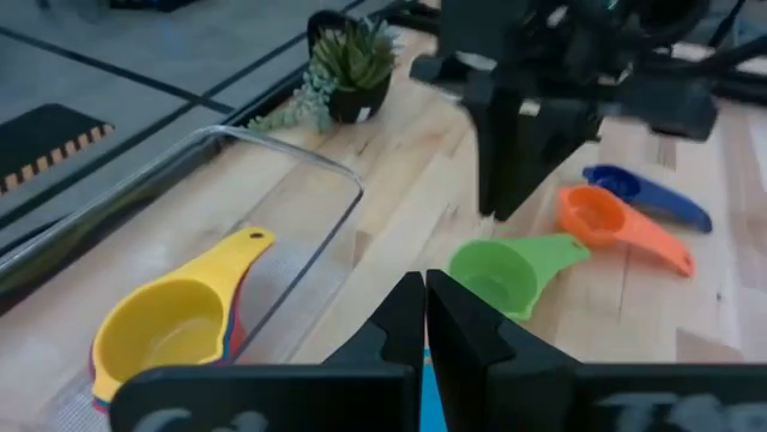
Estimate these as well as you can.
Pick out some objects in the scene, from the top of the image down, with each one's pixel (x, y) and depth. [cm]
potted succulent plant: [346, 77]; 43.4 cm
blue measuring cup: [639, 191]; 39.6 cm
clear plastic container: [307, 199]; 40.2 cm
orange measuring cup: [597, 217]; 37.1 cm
green measuring cup: [509, 276]; 31.5 cm
yellow measuring cup: [188, 315]; 27.1 cm

